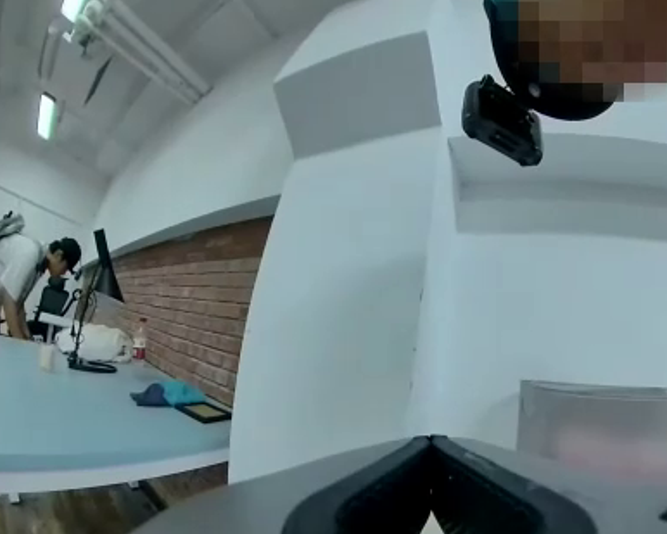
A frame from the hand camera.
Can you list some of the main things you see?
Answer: Table, bottle, monitor, person, brick wall, ceiling lights
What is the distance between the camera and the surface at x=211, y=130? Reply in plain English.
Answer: The surface at x=211, y=130 appears at a camera distance of 149 cm.
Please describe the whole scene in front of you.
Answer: You are in a bright indoor room with white walls, a section of exposed brick and lights on the ceiling. To the left, someone in a dark cap leans over a long table holding a bottle, some cloth and other items. Part of a dark gripper shows at the bottom, and a blurred-out face with a black device beside it is at the top right.
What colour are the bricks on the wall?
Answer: Reddish brown
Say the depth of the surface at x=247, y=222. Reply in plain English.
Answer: The surface at x=247, y=222 lies at roughly 109 cm from the camera.
